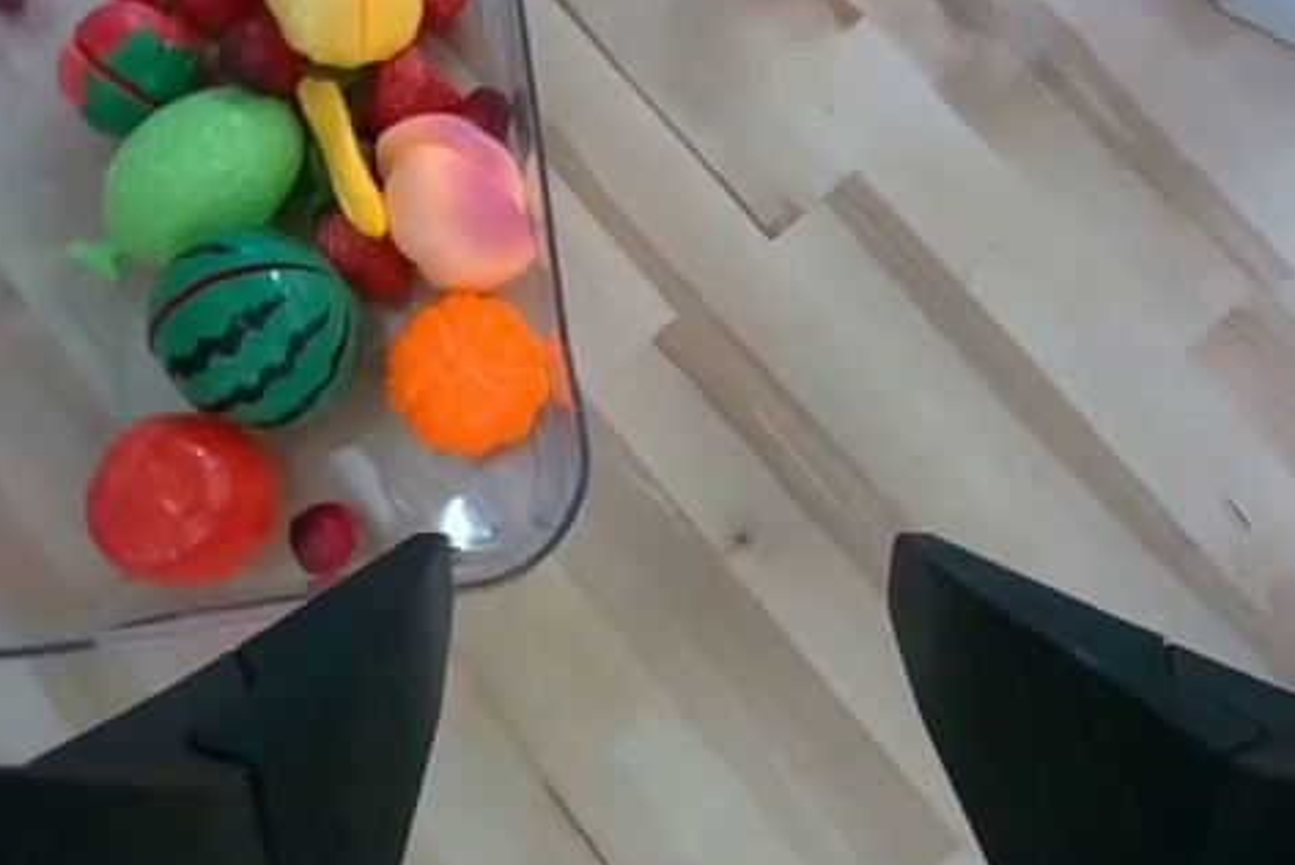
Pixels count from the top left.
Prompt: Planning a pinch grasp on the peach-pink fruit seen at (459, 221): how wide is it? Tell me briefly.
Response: For the peach-pink fruit seen at (459, 221), the width is 5.0cm.

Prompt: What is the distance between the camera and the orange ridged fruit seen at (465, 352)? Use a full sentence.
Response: From the lens, the orange ridged fruit seen at (465, 352) is about 27.8cm away.

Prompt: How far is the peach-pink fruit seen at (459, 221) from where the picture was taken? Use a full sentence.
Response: The peach-pink fruit seen at (459, 221) has a depth from the camera of 28.0cm.

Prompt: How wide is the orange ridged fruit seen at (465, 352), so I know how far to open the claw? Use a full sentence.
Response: The real width of the orange ridged fruit seen at (465, 352) is roughly 4.8cm.

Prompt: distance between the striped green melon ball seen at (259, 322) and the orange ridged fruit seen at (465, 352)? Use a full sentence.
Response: The Euclidean distance from the striped green melon ball seen at (259, 322) to the orange ridged fruit seen at (465, 352) measures 6.0cm.

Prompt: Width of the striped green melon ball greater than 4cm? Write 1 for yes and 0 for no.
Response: 1

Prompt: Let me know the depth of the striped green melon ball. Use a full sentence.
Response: From the lens, the striped green melon ball is about 25.3cm away.

